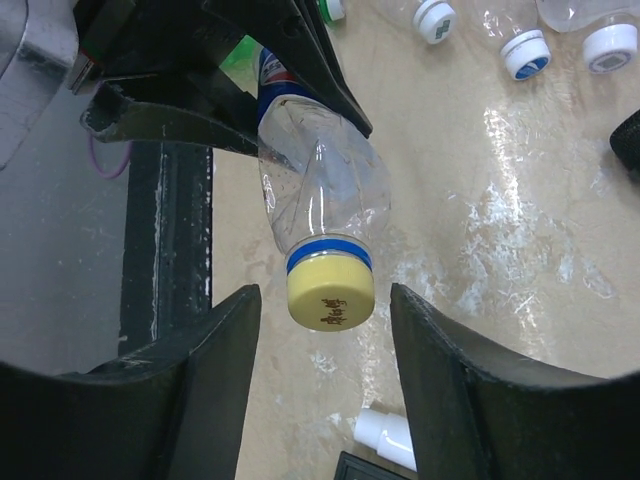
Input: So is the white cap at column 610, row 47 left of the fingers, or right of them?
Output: Right
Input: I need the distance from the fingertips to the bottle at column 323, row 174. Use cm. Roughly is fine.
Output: 4 centimeters
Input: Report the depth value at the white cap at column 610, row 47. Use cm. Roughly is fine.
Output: 26 centimeters
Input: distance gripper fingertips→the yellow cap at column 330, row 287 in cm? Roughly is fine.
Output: 3 centimeters
